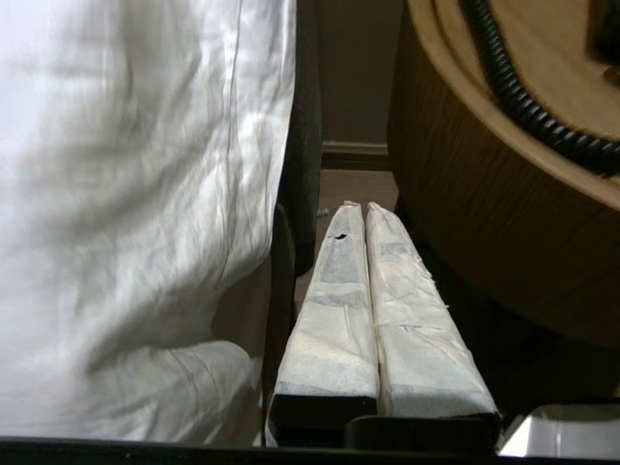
[request] How far is pixel x=265, y=325 from where the picture was taken?
[1] 0.111 m [2] 0.436 m [3] 0.220 m [4] 0.056 m
[reply] [2]
[request] How far is pixel x=586, y=245 from where the picture was taken?
[1] 0.393 m [2] 0.656 m [3] 0.235 m
[reply] [3]
[request] How far is pixel x=200, y=55 from where the picture was taken?
[1] 0.240 m [2] 0.110 m
[reply] [1]
[request] How far is pixel x=197, y=329 from where the picture was taken?
[1] 0.055 m [2] 0.245 m [3] 0.116 m [4] 0.519 m
[reply] [2]
[request] How far is pixel x=74, y=367 from where the picture was taken?
[1] 0.163 m [2] 0.598 m [3] 0.312 m
[reply] [1]
[request] How far is pixel x=449, y=116 from where the picture was taken?
[1] 0.865 m [2] 0.142 m [3] 0.473 m [4] 0.259 m
[reply] [4]
[request] What's the camera's distance to pixel x=12, y=119?
[1] 0.334 m [2] 0.082 m [3] 0.166 m
[reply] [3]
[request] Report the point-to-point distance between pixel x=12, y=119 and pixel x=197, y=329.
[1] 0.137 m [2] 0.039 m [3] 0.257 m [4] 0.073 m
[reply] [1]
